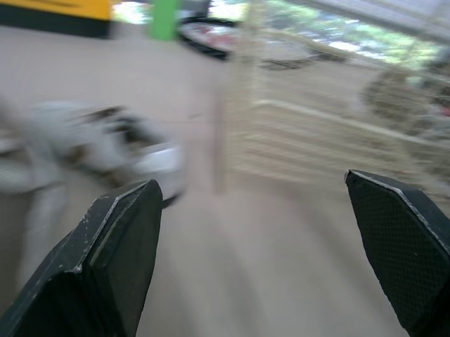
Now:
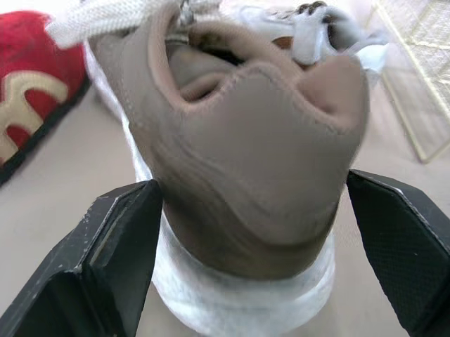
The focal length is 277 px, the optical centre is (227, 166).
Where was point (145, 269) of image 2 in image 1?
on the gripper
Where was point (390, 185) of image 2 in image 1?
on the gripper
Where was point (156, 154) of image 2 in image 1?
moved
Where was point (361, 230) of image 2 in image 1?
on the gripper
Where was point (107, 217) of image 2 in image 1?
on the gripper
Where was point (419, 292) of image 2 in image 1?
on the gripper
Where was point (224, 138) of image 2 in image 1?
out of view
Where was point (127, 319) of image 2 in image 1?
on the gripper
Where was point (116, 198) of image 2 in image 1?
on the gripper
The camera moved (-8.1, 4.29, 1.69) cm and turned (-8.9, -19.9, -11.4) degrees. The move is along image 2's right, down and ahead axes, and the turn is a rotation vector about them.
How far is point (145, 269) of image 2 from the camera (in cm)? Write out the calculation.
In image 1: it moves with the camera, so can't triangulate
Depth by eye: about 7.8 cm
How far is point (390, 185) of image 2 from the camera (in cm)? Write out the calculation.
In image 1: it moves with the camera, so can't triangulate
Depth by eye: about 7.5 cm
